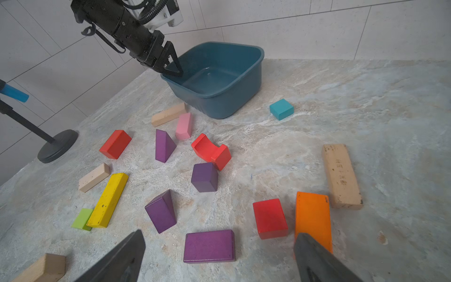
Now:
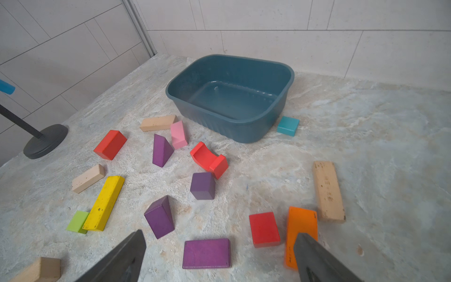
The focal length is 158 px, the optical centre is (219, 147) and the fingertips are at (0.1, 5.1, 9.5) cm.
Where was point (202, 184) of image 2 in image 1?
[203, 175]
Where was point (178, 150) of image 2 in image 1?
[180, 145]
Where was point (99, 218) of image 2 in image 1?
[103, 214]
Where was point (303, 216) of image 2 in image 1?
[313, 202]
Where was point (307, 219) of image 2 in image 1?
[318, 205]
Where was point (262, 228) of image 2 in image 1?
[268, 217]
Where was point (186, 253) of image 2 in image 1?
[188, 246]
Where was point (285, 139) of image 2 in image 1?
[291, 126]
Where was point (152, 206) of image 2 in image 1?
[153, 200]
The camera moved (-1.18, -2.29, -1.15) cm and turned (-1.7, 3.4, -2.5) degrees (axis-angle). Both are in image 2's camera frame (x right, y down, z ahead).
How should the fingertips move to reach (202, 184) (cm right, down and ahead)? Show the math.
Same point in image 1: (203, 175)
Lens distortion: small
Corrected for the turn = (203, 175) rotated by (1.7, -3.4, 2.5) degrees = (192, 169)
Disparity in y = 169 − 184 = -15 px
Pixels from centre = 169 − 147 = 22 px
Depth = (focal length × move down − pixels from centre × move ahead) / disparity = (158 × (-2.29) − 22 × (-1.15)) / (-15) = (-361.82 − (-25.3)) / (-15) = -336.52 / (-15) = 22.4 cm
Right of the camera ≈ -2.4 cm
Down from the camera ≈ 5.0 cm
From the fingertips = (right, down, depth) − fingertips = (-2.4, 5.0, 22.4) − (0.1, 5.1, 9.5) = (-2.5, -0.1, 12.9) cm
Between the fingers? no
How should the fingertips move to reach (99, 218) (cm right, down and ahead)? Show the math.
Same point in image 1: (103, 214)
Lens distortion: small, but non-square pixels can throw off triangulation
Estimated depth ≈ 25.9 cm
Right of the camera ≈ -19.6 cm
Down from the camera ≈ 10.8 cm
From the fingertips = (right, down, depth) − fingertips = (-19.6, 10.8, 25.9) − (0.1, 5.1, 9.5) = (-19.7, 5.7, 16.4) cm
Between the fingers? no
